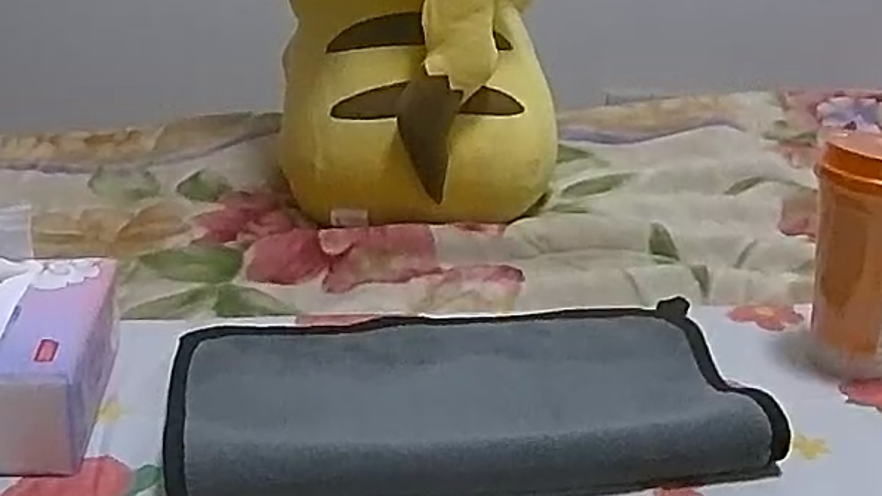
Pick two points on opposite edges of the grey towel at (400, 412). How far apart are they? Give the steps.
True size ≈ 28.9 cm
Endpoints: (163, 426), (761, 391)
Size in pixels = sqrt((761 - 163)^2 + (426 - 391)^2) = 599 px
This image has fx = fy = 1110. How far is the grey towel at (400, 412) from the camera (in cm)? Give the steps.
Depth = focal length * true size / size in pixels = 1110 * 28.9 / 599 = 53.6 cm
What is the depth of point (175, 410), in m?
0.53
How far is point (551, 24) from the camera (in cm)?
183.0
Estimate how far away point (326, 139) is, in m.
0.85
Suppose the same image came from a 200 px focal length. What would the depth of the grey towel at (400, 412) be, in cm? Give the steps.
Depth = focal length * true size / size in pixels = 200 * 28.9 / 599 = 9.6 cm
